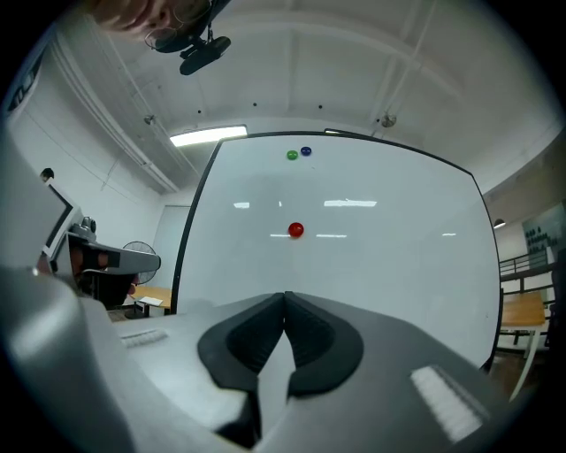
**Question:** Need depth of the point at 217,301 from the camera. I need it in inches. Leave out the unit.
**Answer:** 8.9

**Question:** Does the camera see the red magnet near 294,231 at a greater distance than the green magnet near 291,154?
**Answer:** no

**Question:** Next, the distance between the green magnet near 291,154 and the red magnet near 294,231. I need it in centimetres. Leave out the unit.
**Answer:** 20.7

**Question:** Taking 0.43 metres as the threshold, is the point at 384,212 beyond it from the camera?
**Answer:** no

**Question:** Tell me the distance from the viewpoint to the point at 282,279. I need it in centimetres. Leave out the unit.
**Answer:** 23.3

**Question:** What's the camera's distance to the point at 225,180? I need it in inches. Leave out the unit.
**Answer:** 12.7

